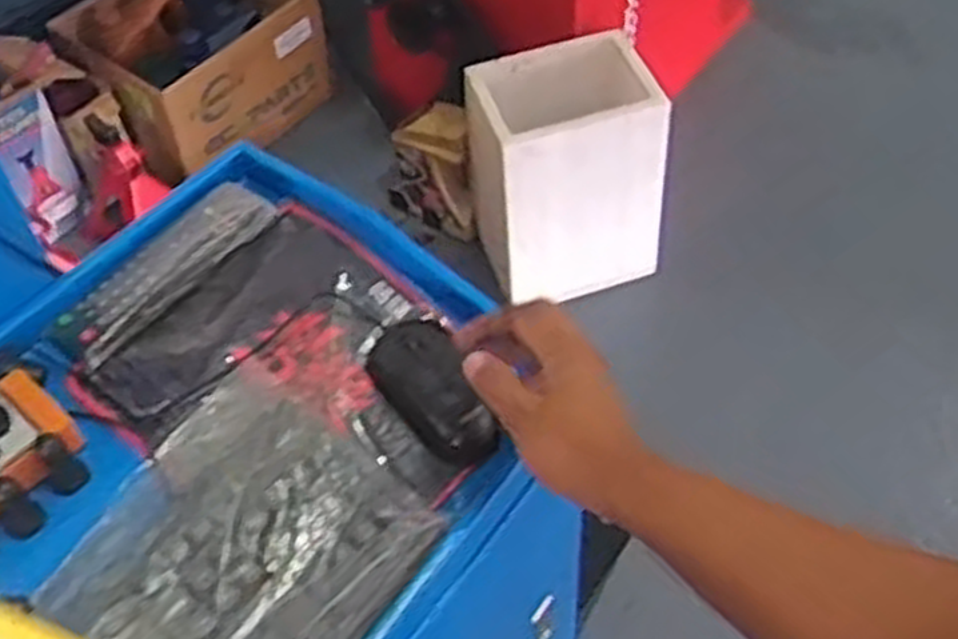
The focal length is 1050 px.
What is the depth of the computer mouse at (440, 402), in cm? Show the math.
Endpoints: (394, 323), (469, 467)
True size ≈ 11.4 cm
Size in pixels = √((469 − 394)² + (467 − 323)²) = 162 px
Depth = focal length × true size ÷ size in pixels = 1050 × 11.4 ÷ 162 = 73.9 cm
